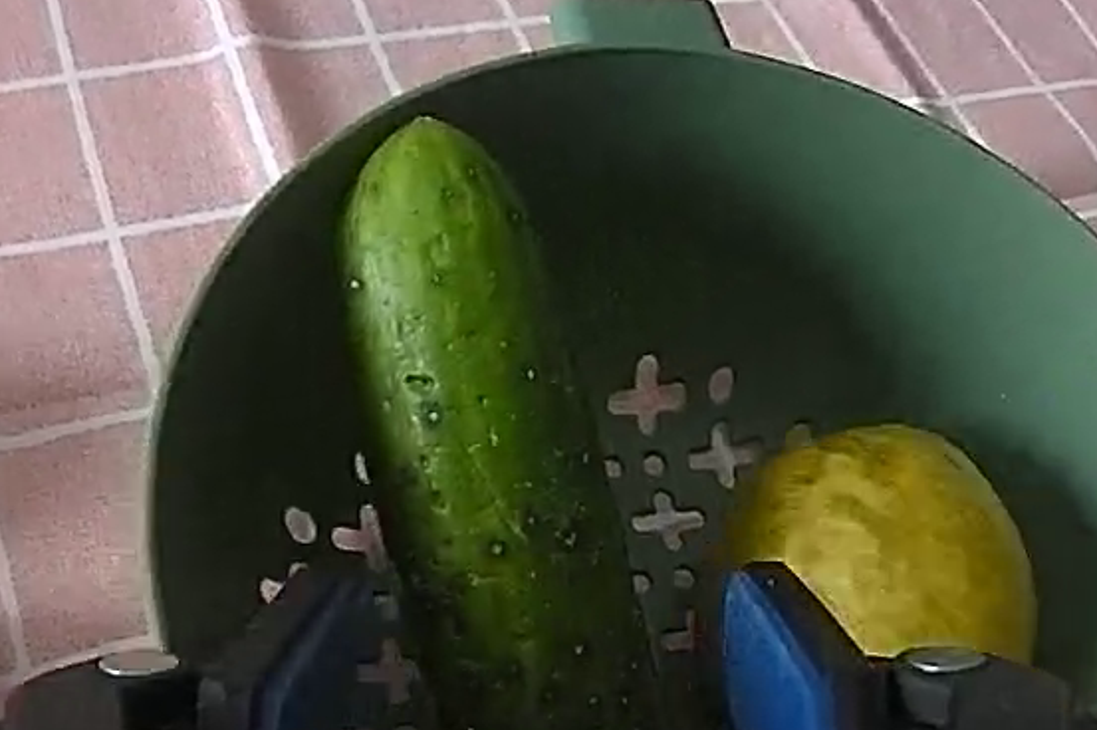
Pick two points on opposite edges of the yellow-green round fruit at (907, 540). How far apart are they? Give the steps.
Physical size ≈ 5.3 cm
Edge pixels: (726, 533), (1023, 546)
Size in pixels = sqrt((1023 - 726)^2 + (546 - 533)^2) = 297 px
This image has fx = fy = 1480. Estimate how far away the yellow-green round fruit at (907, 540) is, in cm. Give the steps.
Distance = focal length * physical size / size in pixels = 1480 * 5.3 / 297 = 26.4 cm
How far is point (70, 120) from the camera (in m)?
0.32
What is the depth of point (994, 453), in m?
0.29
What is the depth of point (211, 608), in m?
0.20
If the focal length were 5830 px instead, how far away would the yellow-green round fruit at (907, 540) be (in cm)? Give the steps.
Distance = focal length * physical size / size in pixels = 5830 * 5.3 / 297 = 104.0 cm
